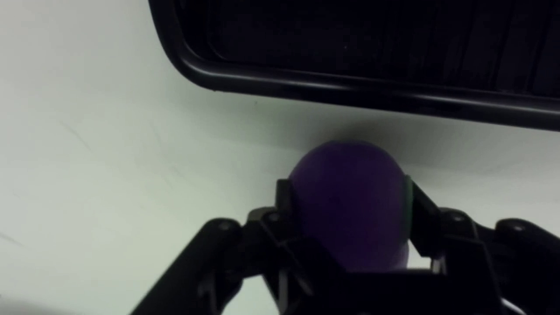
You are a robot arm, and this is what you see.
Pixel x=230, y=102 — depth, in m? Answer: About 0.196 metres
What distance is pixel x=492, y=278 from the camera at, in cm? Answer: About 8.5 centimetres
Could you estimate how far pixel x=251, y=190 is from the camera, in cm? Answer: About 20.5 centimetres
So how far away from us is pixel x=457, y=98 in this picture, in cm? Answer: About 14.9 centimetres
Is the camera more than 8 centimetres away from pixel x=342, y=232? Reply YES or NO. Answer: YES
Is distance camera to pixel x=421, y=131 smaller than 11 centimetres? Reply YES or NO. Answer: NO
